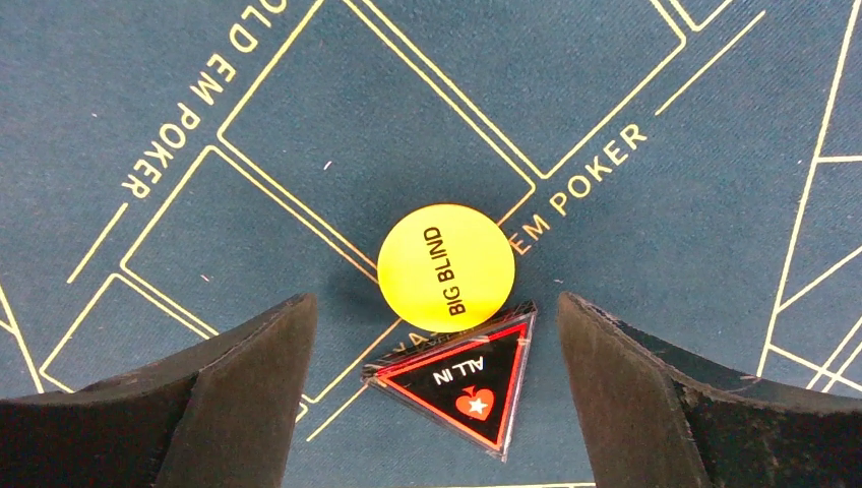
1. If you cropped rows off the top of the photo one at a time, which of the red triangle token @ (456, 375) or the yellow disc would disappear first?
the yellow disc
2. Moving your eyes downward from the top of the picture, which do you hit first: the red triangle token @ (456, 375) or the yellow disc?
the yellow disc
